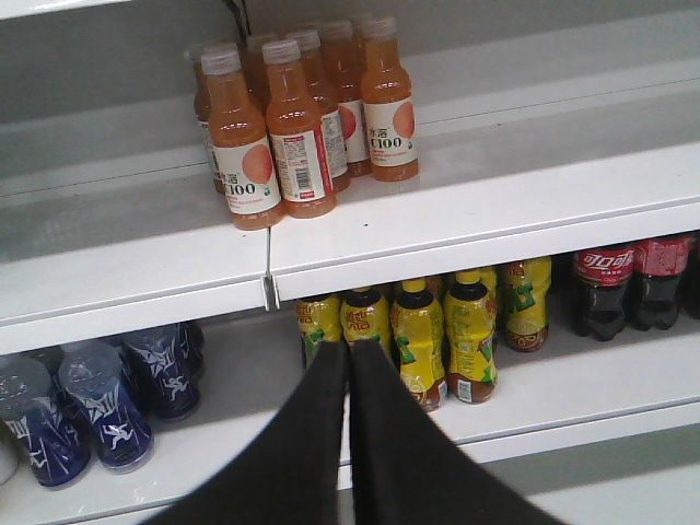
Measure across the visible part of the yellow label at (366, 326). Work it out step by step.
Real size ≈ 6.1 cm
Edge pixels: (342, 329), (388, 325)
Size in the image = √((388 - 342)² + (329 - 325)²) = 46 px
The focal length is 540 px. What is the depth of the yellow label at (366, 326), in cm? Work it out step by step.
Depth = focal length × real size / size in the image = 540 × 6.1 / 46 = 71.6 cm
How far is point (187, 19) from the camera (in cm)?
74.8
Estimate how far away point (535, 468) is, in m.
0.93
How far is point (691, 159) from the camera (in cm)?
64.9
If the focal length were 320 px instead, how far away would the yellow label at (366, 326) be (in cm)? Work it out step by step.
Depth = focal length × real size / size in the image = 320 × 6.1 / 46 = 42.4 cm
